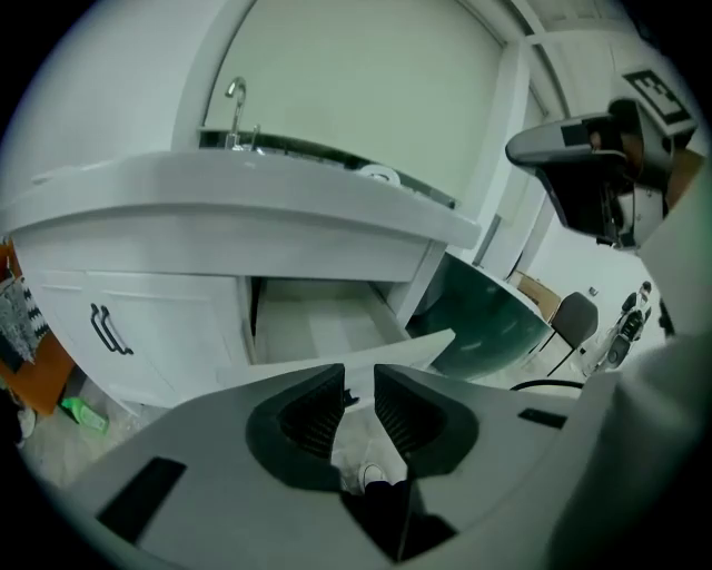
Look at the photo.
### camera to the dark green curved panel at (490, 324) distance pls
about 20.6 inches

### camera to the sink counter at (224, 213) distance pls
about 5.7 inches

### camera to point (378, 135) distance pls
about 24.6 inches

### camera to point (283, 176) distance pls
about 4.9 inches

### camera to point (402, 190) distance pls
about 6.5 inches

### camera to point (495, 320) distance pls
about 19.5 inches

